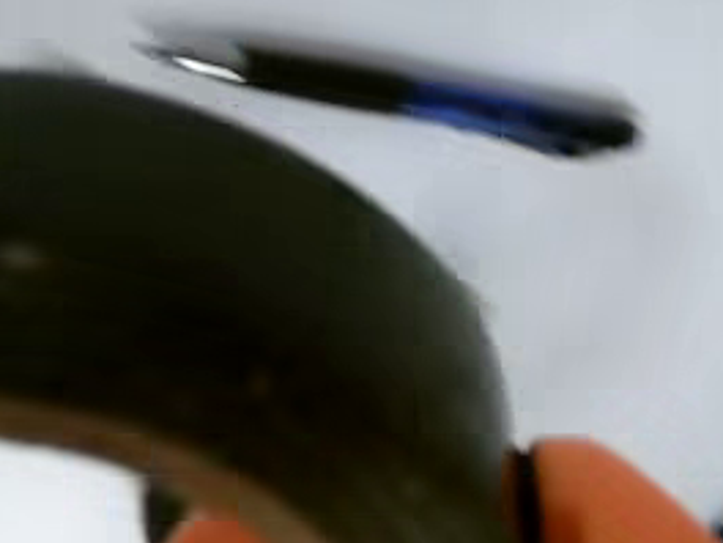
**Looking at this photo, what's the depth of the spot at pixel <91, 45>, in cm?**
about 18.5 centimeters

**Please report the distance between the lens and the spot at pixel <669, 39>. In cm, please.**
about 24.4 centimeters

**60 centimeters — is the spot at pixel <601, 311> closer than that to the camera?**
yep

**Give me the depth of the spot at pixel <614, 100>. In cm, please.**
about 24.7 centimeters

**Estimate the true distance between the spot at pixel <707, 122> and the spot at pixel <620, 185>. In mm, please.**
about 33 millimeters

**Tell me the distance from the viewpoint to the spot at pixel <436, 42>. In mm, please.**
about 215 millimeters

